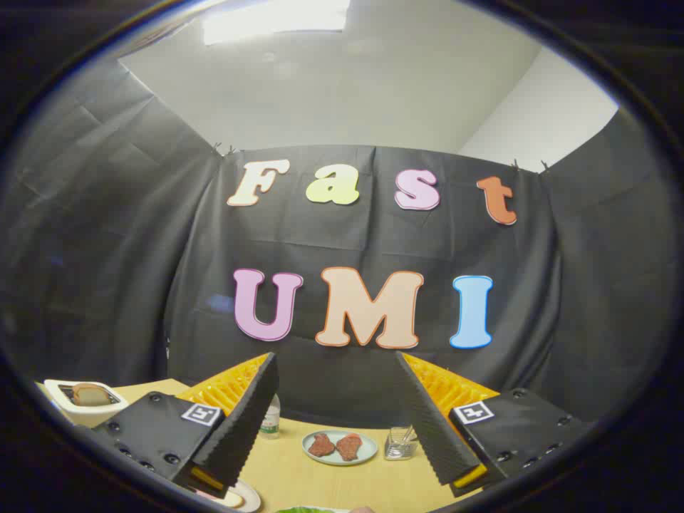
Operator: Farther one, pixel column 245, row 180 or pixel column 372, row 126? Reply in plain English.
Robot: Probably pixel column 372, row 126.
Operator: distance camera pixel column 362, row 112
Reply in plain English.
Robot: Close to 183.1 cm.
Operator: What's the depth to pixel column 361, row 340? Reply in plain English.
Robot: It's about 72.8 cm away.
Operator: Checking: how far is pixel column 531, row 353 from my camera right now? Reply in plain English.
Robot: Around 61.9 cm.
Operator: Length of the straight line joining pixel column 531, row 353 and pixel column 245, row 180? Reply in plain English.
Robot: About 158.0 cm, straight-line.
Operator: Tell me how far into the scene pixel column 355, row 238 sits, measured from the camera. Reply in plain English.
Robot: That's 85.4 cm.
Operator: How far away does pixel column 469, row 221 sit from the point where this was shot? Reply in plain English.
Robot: Its depth is about 84.9 cm.
